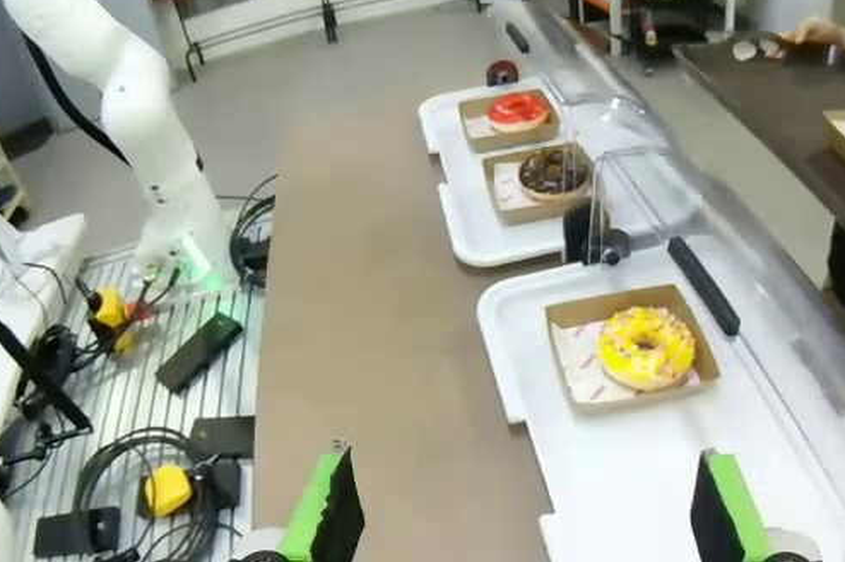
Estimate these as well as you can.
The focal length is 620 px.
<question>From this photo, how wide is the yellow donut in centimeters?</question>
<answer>9.2 centimeters.</answer>
